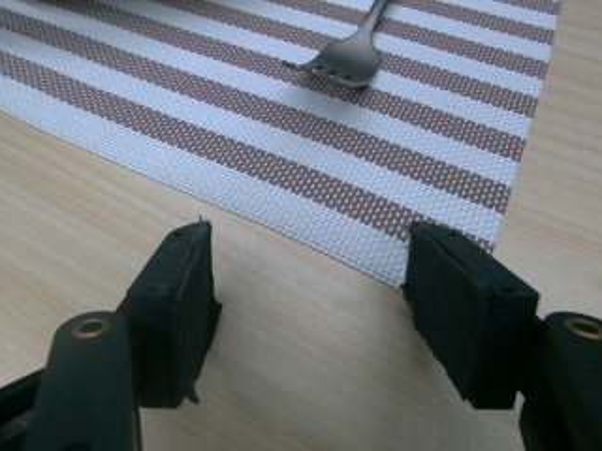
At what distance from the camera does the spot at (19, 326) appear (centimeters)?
10.3 cm
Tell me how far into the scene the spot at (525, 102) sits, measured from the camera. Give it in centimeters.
15.3 cm
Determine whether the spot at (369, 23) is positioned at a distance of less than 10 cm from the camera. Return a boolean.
false
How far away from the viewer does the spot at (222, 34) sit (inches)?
6.6 in
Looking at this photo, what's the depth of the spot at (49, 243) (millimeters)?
116 mm
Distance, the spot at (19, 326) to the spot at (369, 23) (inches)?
6.5 in
